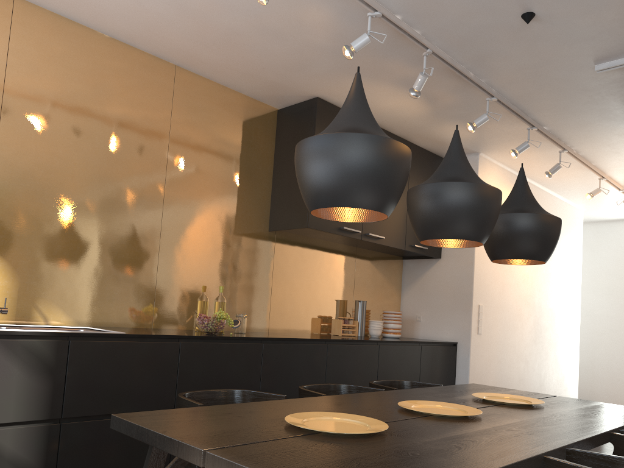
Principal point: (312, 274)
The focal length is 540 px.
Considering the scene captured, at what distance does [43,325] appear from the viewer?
3.07 m

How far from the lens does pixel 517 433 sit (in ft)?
6.39

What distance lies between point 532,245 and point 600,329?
6.38 m

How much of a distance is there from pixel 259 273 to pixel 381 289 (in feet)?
5.42

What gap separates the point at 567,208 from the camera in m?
7.11

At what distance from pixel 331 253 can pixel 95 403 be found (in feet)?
9.16

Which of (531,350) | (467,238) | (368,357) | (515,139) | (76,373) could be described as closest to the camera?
(467,238)

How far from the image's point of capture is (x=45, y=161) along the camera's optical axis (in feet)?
10.7

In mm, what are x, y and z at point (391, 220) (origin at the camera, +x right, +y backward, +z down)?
(732, -4957, -493)

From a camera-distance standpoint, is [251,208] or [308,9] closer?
[308,9]

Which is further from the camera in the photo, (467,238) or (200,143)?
(200,143)

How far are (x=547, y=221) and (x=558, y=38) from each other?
4.17ft

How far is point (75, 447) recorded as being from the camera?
2.68m

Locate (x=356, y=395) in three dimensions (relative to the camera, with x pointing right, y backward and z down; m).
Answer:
(0.22, -2.65, 0.59)

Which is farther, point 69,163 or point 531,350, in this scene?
point 531,350

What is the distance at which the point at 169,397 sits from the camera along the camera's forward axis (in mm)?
3055

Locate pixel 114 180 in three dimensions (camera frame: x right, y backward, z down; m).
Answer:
(-1.31, -3.56, -0.62)

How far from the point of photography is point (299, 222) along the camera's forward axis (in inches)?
168

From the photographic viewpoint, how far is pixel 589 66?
11.5ft

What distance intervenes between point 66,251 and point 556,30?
126 inches

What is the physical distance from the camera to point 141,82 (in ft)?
12.2

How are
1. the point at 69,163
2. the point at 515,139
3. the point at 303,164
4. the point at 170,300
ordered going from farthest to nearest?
1. the point at 515,139
2. the point at 170,300
3. the point at 69,163
4. the point at 303,164

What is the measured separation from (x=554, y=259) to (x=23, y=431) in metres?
6.22
